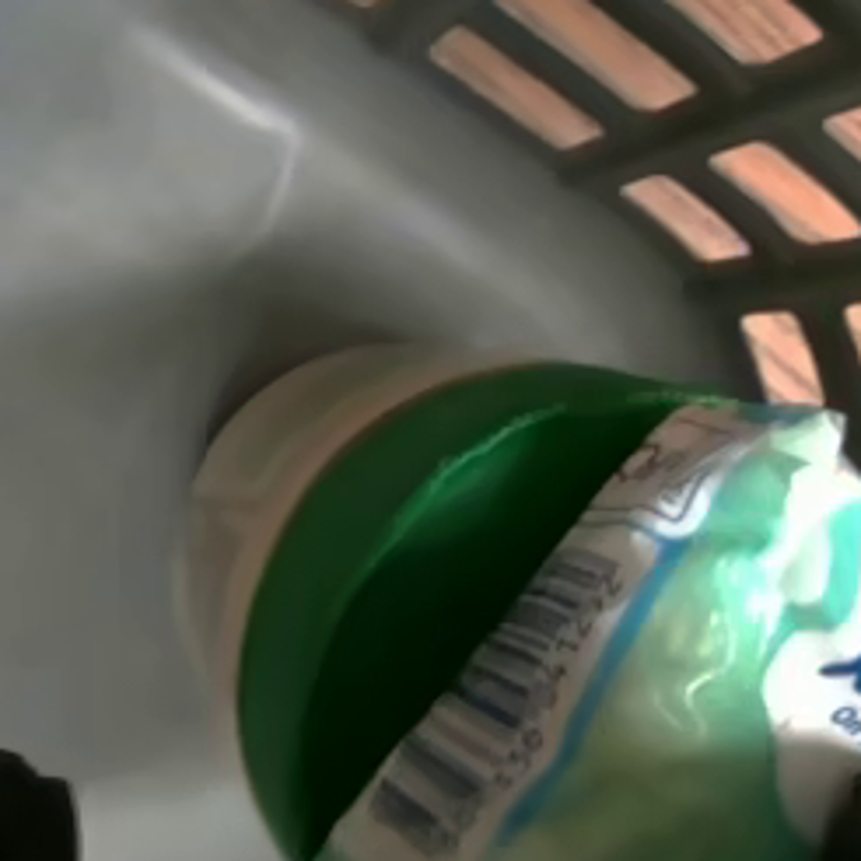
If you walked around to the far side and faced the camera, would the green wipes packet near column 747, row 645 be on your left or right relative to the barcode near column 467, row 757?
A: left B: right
A
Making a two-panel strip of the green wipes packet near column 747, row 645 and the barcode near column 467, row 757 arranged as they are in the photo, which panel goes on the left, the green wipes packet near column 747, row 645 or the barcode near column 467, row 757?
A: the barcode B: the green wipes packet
A
